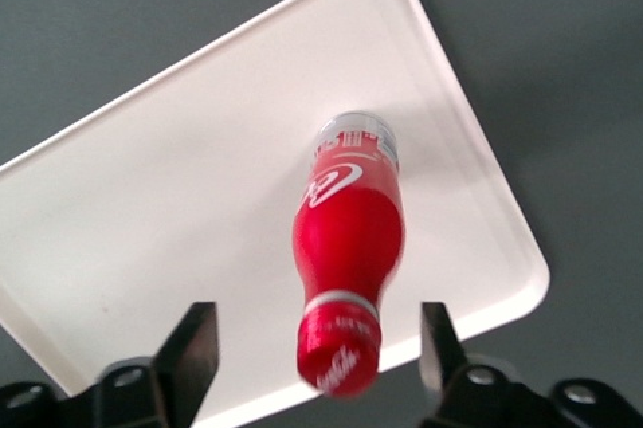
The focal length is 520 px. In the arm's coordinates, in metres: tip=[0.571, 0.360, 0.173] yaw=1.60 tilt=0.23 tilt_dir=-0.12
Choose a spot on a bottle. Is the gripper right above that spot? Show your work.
Bottle: at (348, 223)
Going straight down, the gripper lands at: (311, 324)
Gap right in the picture ≈ 0.009 m
Gap up in the picture ≈ 0.013 m
Picture right, in the arm's axes = (cos(yaw), sin(yaw)) = (cos(1.60), sin(1.60)) = (-0.029, 1.000)
Picture up, in the arm's axes = (-sin(yaw), cos(yaw)) = (-1.000, -0.029)
Move = gap right · picture right + gap up · picture up = 0.009 · (-0.029, 1.000) + 0.013 · (-1.000, -0.029) = (-0.013, 0.009) m
New position = tip + move = (0.571, 0.360) + (-0.013, 0.009) = (0.558, 0.369) m
Length of the move = √((-0.013)² + 0.009²) = 0.016 m
Lined up (within 0.02 m)? 0.016 < 0.02, so yes
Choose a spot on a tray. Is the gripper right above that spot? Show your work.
Tray: at (155, 207)
Going straight down, the gripper lands at: (311, 324)
Gap right in the picture ≈ -0.121 m
Gap up in the picture ≈ -0.048 m, ignoring height (the point only appears above the landing spot because of the viewpoint)
Picture right, in the arm's axes = (cos(yaw), sin(yaw)) = (cos(1.60), sin(1.60)) = (-0.029, 1.000)
Picture up, in the arm's axes = (-sin(yaw), cos(yaw)) = (-1.000, -0.029)
Move = gap right · picture right + gap up · picture up = -0.121 · (-0.029, 1.000) + (-0.048) · (-1.000, -0.029) = (0.052, -0.120) m
New position = tip + move = (0.571, 0.360) + (0.052, -0.120) = (0.623, 0.240) m
Length of the move = √(0.052² + (-0.120)²) = 0.131 m
Lined up (within 0.02 m)? 0.131 ≥ 0.02, so no
